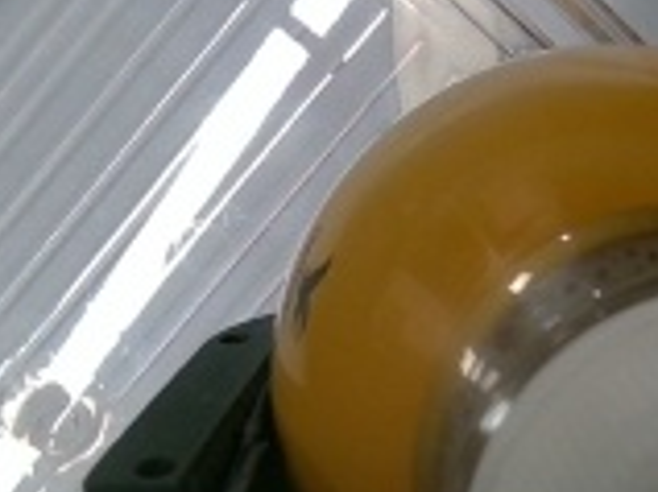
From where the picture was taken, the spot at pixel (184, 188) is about 8.1 inches away.
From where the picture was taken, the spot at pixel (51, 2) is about 8.0 inches away.
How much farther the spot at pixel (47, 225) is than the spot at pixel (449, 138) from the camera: 5.2 inches.
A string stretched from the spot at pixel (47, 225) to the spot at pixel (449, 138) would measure 5.9 inches.
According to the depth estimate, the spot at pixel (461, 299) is 2.8 inches from the camera.
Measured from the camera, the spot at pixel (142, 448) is 3.1 inches away.
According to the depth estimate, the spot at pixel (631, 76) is 3.0 inches from the camera.
